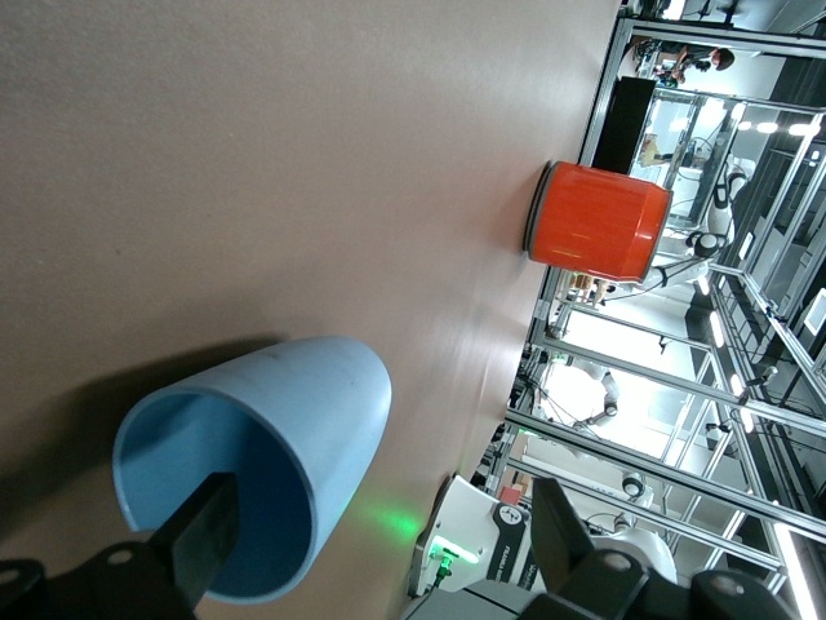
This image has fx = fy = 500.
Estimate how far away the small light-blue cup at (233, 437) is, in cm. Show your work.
Physical size ≈ 7.4 cm
Edges: (156, 391), (346, 505)
Size in pixels = √((346 - 156)² + (505 - 391)²) = 222 px
Depth = focal length × physical size / size in pixels = 500 × 7.4 / 222 = 16.7 cm
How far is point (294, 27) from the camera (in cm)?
18.7
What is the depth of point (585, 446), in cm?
150.0
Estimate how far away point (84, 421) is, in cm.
15.2
